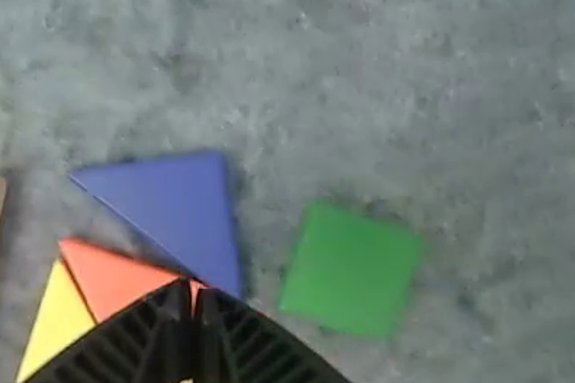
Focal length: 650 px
If a robot mixed up left and right and fetched what it thought was the right one of the green square and the blue triangle in this image, which would it bring, the green square or the blue triangle?
the blue triangle
Which direction word would mislead someone about where the blue triangle is relative to the green square, right or left?
right
